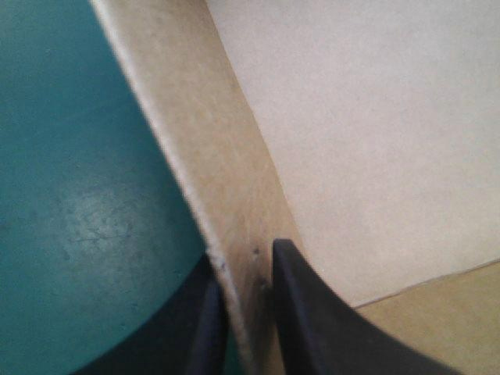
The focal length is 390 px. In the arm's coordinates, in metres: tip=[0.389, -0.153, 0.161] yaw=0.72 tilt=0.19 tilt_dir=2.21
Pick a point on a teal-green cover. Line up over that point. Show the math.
Teal-green cover: at (71, 196)
Spot straight below the gripper: (251, 269)
Gap right in the image ≈ -0.087 m
Gap up in the image ≈ 0.007 m
Image right, in the arm's axes = (cos(yaw), sin(yaw)) = (cos(0.72), sin(0.72)) = (0.752, 0.659)
Image up, in the arm's axes = (-sin(yaw), cos(yaw)) = (-0.659, 0.752)
Move = gap right * image right + gap up * image up = -0.087 * (0.752, 0.659) + 0.007 * (-0.659, 0.752) = (-0.070, -0.052) m
Target = tip + move = (0.389, -0.153) + (-0.070, -0.052) = (0.319, -0.205) m
Distance to move = sqrt((-0.070)^2 + (-0.052)^2) = 0.087 m
Lined up before the move (within 0.02 m)? 0.087 >= 0.02, so no
